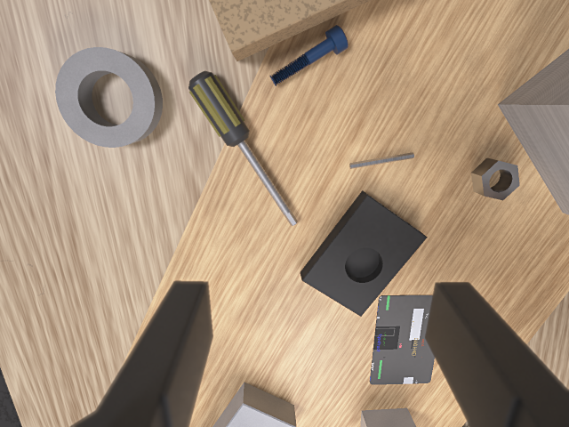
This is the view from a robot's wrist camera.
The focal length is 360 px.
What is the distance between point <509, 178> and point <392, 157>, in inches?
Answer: about 3.3in
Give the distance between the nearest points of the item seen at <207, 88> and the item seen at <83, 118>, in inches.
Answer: about 0.8in
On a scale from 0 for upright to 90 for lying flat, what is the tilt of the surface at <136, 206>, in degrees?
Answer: about 90°
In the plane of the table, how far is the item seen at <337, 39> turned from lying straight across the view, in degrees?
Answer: about 31°
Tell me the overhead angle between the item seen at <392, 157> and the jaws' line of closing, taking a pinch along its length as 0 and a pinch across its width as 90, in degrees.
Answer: about 9°
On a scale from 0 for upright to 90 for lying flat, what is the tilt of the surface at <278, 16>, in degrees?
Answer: about 90°
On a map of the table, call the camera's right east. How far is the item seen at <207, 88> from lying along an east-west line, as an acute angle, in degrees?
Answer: about 58°
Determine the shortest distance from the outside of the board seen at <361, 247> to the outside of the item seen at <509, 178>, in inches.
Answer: about 1.9in
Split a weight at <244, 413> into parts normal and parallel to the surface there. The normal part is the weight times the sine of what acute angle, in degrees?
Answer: about 89°
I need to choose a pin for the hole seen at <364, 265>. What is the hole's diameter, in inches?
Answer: about 1.1in
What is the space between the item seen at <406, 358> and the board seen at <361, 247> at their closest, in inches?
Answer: about 0.4in
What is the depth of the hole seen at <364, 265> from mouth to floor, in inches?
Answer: about 0.3in
